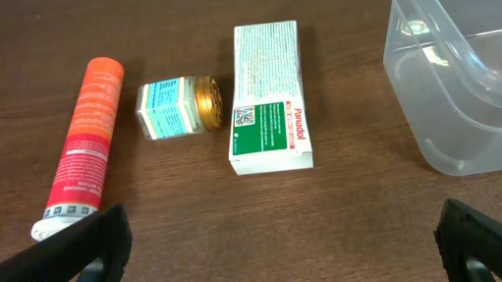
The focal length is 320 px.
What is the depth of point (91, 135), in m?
0.216
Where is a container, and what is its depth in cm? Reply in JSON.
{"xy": [492, 51], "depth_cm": 25.7}
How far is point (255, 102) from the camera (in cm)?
21.4
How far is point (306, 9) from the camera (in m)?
0.309
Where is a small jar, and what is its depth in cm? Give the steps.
Pixel: (180, 103)
Edge pixels: (136, 113), (220, 100)
Span in the image = √((220 − 136)² + (113 − 100)²) = 85 px
Actual span ≈ 5.7 cm
Depth = focal length × actual span ÷ span in the image = 320 × 5.7 ÷ 85 = 21.5 cm
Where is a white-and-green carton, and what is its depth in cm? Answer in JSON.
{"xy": [269, 142], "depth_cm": 19.8}
